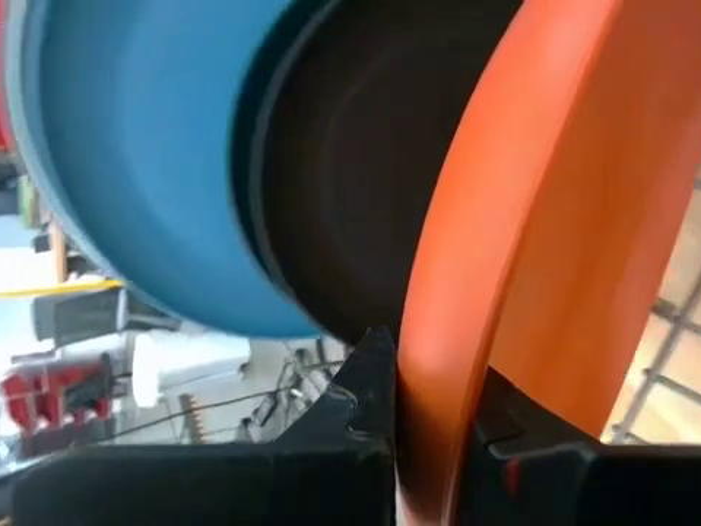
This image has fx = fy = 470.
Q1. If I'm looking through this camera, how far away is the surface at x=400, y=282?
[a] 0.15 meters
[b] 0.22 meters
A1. b

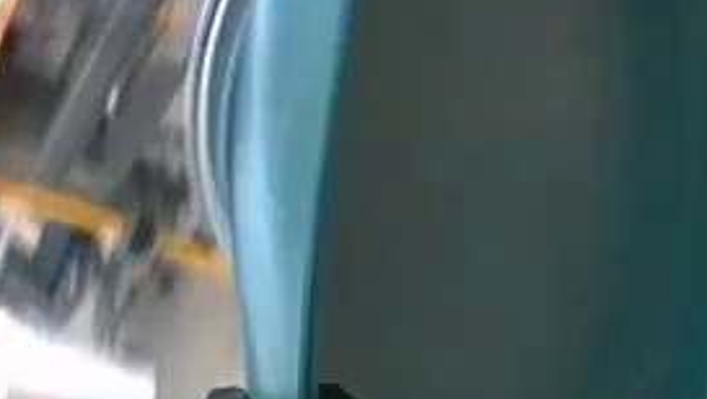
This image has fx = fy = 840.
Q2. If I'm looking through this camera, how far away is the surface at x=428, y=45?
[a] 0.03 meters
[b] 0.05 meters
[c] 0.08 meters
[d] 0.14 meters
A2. d

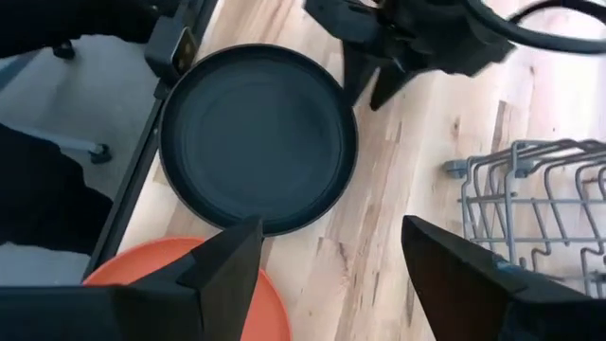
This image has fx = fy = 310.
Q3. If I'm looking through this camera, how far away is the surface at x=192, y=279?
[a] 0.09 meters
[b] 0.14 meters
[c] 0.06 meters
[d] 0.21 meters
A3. c

